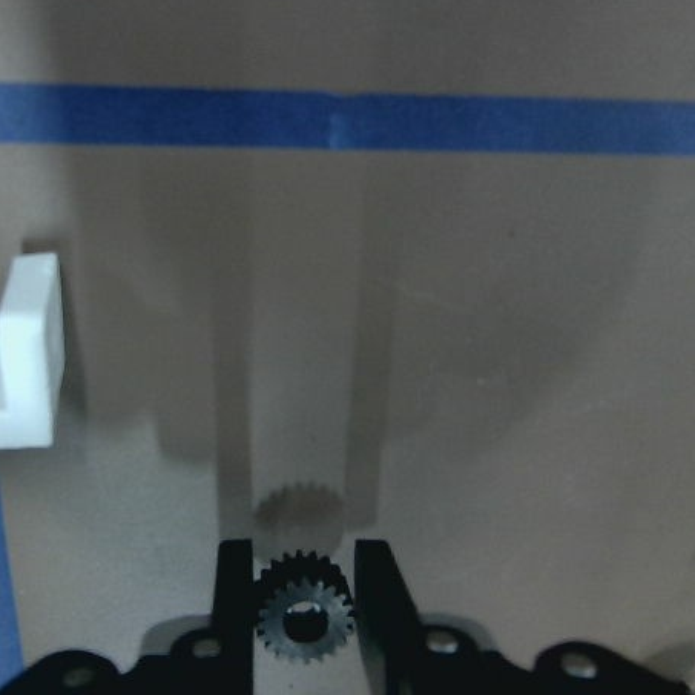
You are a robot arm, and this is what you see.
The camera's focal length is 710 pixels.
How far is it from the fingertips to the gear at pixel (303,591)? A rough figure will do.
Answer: 7 mm
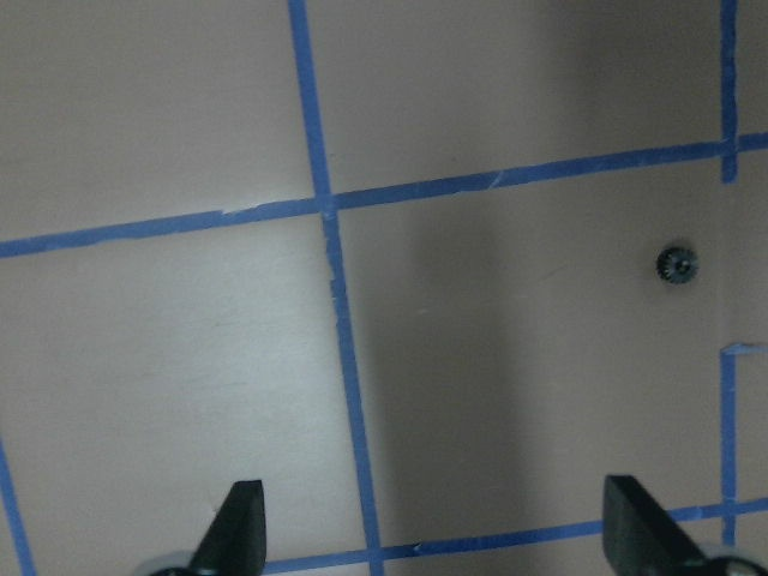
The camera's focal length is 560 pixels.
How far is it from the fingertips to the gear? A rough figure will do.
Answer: 255 mm
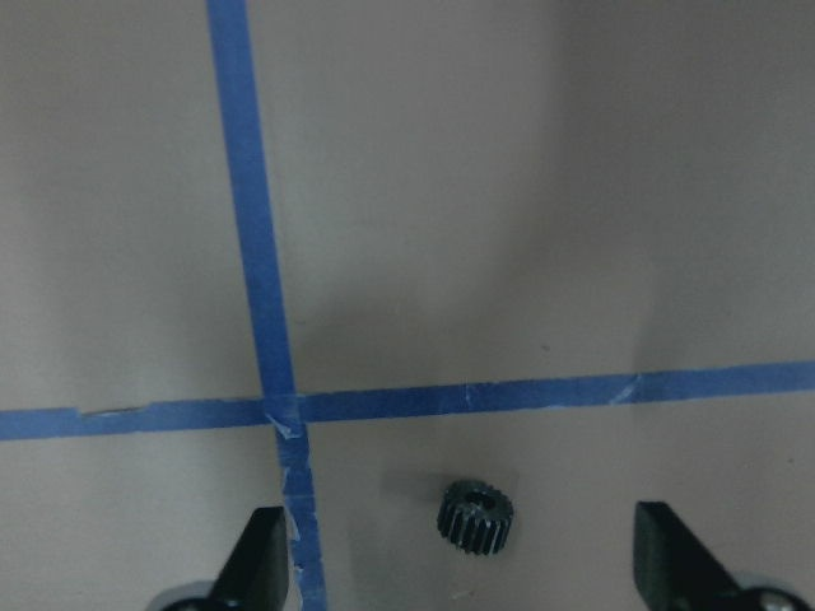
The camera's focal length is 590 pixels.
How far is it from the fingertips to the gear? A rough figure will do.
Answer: 21 mm
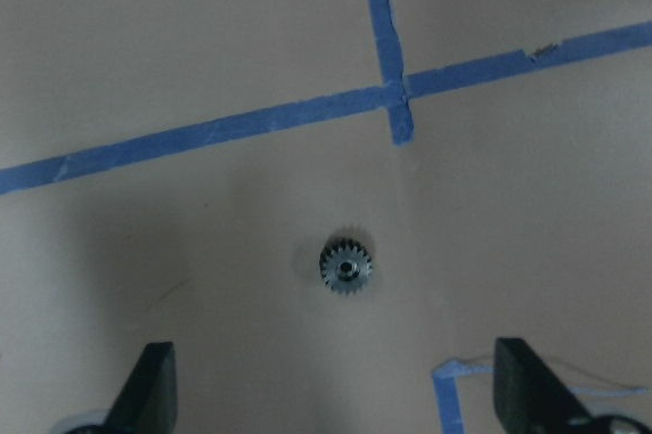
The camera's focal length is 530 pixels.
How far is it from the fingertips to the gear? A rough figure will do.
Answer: 65 mm
